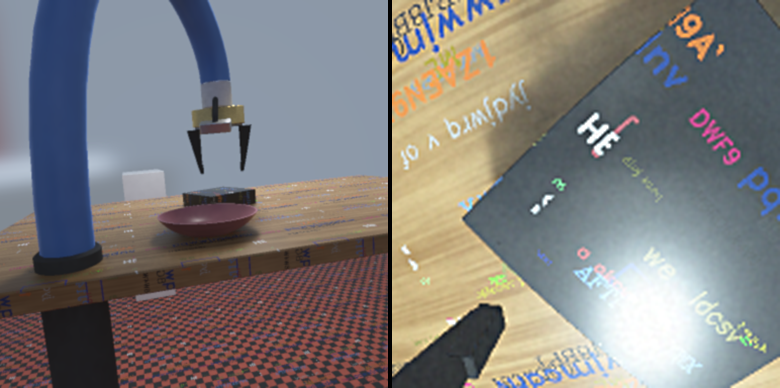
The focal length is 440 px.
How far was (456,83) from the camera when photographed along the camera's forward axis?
0.186 m

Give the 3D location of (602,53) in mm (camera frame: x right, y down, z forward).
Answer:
(5, -57, 170)

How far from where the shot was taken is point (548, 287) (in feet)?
0.557

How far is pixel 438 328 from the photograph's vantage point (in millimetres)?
239

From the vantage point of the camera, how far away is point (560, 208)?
157 mm

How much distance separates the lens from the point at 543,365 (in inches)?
9.20

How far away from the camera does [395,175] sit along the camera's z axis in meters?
0.208

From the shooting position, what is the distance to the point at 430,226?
0.704 ft

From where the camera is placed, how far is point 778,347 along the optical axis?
16.2 centimetres

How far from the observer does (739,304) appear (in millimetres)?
158
